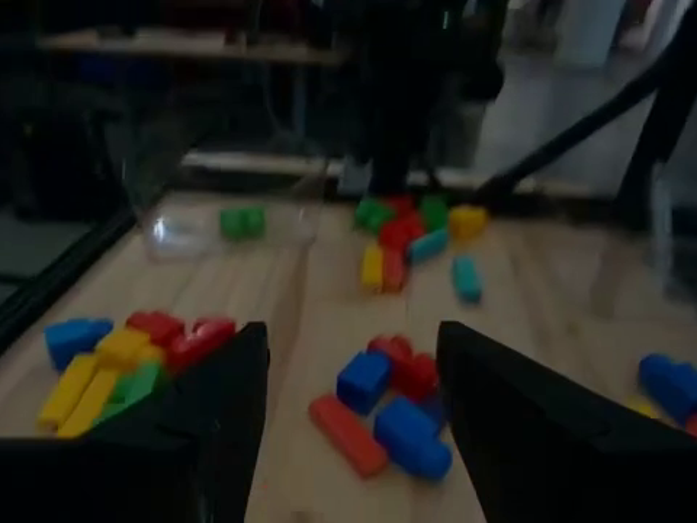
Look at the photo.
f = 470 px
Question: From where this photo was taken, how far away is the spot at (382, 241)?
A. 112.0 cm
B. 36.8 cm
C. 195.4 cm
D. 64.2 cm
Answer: D

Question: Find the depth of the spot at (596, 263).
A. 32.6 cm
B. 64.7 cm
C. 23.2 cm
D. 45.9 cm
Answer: B

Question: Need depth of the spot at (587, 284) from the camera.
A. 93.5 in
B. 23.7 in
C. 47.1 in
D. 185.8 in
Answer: B

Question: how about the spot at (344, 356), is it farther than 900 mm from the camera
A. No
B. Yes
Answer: A

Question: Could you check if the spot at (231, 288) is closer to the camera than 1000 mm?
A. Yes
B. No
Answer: A

